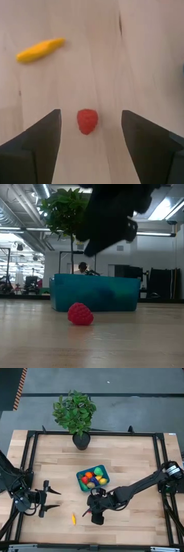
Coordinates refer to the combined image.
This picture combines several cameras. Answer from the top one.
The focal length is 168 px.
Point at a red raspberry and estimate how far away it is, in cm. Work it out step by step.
Pixel: (88, 121)
Edge pixels: (77, 122), (97, 122)
Apparent size = 97 - 77 = 20 px
True size ≈ 2.2 cm
Depth = focal length * true size / apparent size = 168 * 2.2 / 20 = 18.5 cm
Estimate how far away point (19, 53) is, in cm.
23.3
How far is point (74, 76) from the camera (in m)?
0.213
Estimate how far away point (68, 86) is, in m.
0.211
